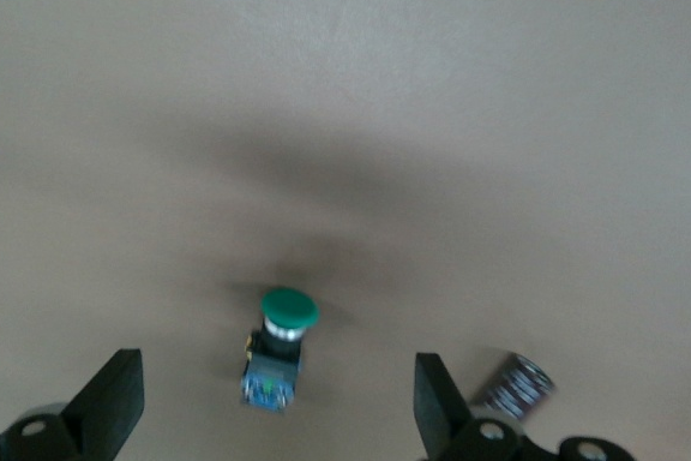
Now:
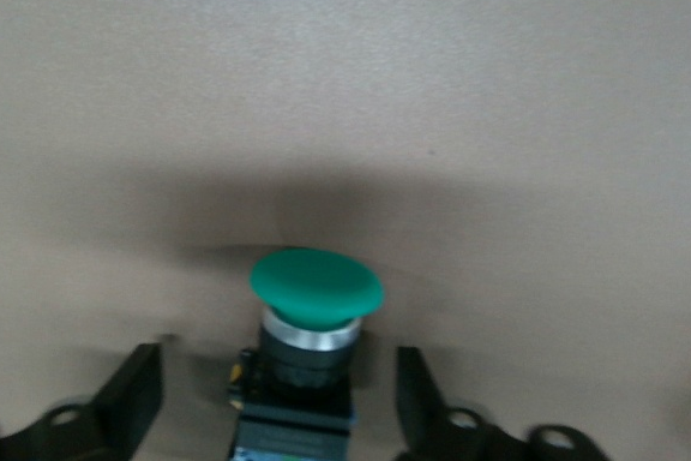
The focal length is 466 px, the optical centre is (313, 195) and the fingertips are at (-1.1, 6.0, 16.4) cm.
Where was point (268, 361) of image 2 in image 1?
[264, 339]
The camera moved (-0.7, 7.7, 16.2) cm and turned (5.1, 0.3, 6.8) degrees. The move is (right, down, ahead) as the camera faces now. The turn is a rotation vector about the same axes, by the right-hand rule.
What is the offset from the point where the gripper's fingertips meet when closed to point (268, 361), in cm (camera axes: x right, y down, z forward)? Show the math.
Match in image 1: (264, 339)
Lens distortion: small, but there's too little parallax to triangulate reliably
Depth ≈ 13.5 cm
Right of the camera = (x − centre x) × depth / focal length = (268 − 313) × 13.5 / 466 = -1.3 cm
Down from the camera = (y − centre y) × depth / focal length = (361 − 195) × 13.5 / 466 = 4.8 cm
From the fingertips = (right, down, depth) − fingertips = (-1.3, 4.8, 13.5) − (-1.1, 6.0, 16.4) = (-0.2, -1.2, -2.9) cm
Between the fingers? maybe
